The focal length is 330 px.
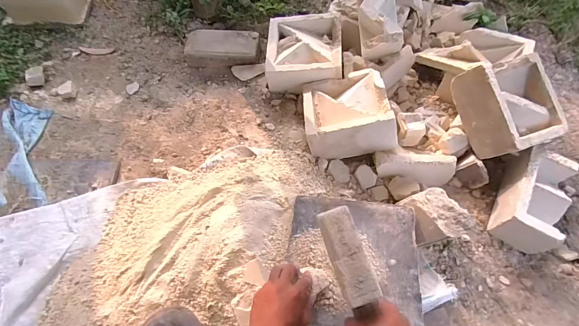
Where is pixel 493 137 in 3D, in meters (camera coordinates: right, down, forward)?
(0.440, -0.056, 0.705)

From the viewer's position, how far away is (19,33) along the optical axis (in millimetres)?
1042

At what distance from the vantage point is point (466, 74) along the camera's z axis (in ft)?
2.370

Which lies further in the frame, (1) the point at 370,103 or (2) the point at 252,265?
(1) the point at 370,103

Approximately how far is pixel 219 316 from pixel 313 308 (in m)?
0.166

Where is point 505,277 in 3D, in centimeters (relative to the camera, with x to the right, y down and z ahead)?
(44.6, 23.6, 67.4)

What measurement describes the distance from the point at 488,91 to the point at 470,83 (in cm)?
4.8

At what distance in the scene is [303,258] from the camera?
2.019ft

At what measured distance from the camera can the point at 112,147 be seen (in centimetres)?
82.8

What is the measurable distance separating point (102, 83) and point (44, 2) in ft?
1.246

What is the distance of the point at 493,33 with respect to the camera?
2.905ft

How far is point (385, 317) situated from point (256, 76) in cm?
69.1

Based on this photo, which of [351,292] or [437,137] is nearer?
[351,292]

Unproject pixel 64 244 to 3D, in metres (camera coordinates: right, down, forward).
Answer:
(-0.463, 0.168, 0.673)

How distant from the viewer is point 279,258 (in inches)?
24.81

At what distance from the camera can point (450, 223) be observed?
63.5 centimetres

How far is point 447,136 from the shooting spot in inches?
29.85

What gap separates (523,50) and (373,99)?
1.483ft

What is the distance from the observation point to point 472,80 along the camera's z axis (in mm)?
716

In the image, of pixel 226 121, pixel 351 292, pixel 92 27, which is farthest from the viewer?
pixel 92 27

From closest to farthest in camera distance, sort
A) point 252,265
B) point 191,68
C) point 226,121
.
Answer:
point 252,265, point 226,121, point 191,68

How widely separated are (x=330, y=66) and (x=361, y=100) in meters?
0.117
